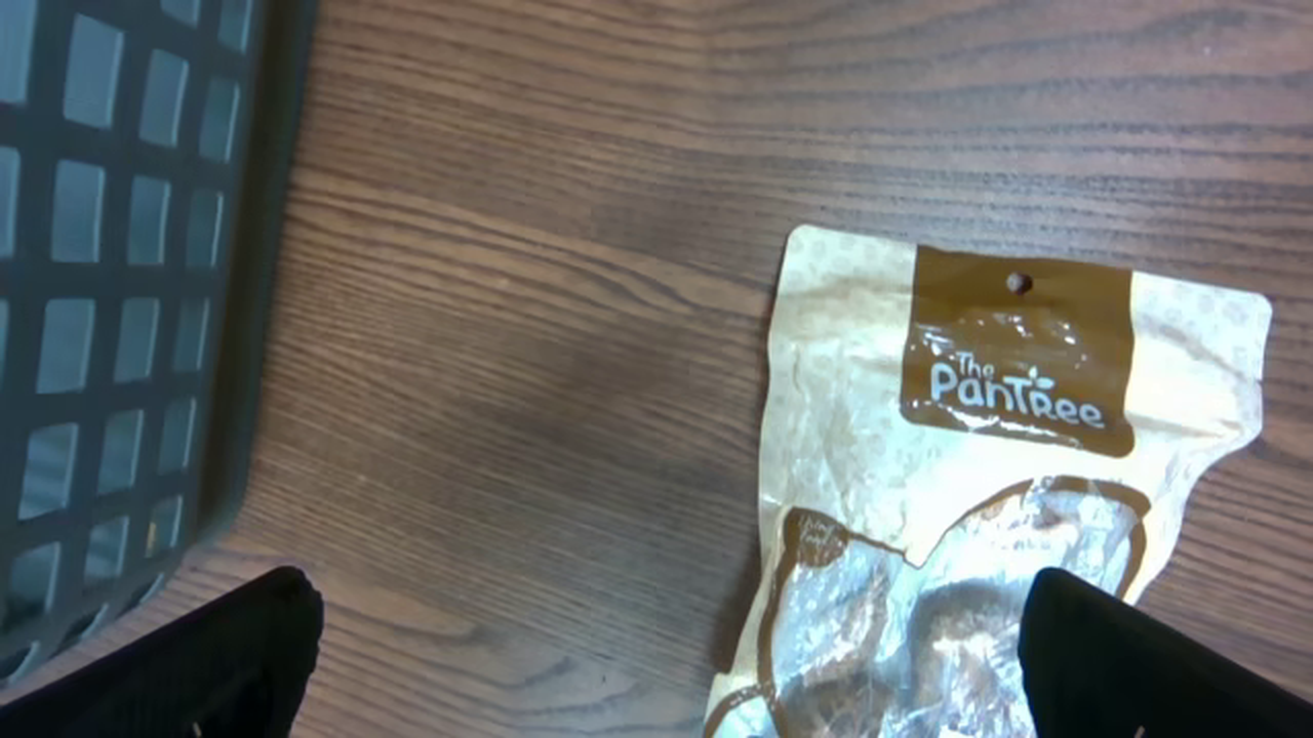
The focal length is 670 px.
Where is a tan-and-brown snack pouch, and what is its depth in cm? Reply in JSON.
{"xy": [1014, 398], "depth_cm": 20.9}
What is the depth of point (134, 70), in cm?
18.2
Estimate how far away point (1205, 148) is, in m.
0.214
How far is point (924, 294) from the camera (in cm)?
22.4
